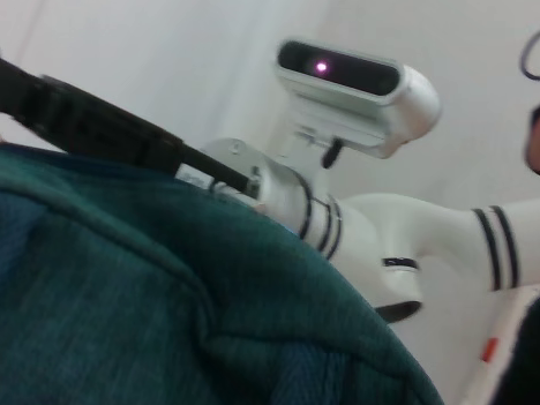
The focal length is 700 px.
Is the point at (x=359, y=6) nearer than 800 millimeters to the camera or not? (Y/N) N
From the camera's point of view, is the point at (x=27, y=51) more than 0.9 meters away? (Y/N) N
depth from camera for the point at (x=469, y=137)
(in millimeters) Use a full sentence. Measured from the camera, the point at (x=469, y=137) is 1441 millimeters away.
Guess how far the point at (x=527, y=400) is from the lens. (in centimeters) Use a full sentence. The point at (x=527, y=400) is at a depth of 111.4 centimeters.
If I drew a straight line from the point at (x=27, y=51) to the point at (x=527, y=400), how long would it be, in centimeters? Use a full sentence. The segment joining the point at (x=27, y=51) and the point at (x=527, y=400) has a length of 89.8 centimeters.
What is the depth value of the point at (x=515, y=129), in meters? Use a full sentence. The camera is separated from the point at (x=515, y=129) by 1.411 meters.
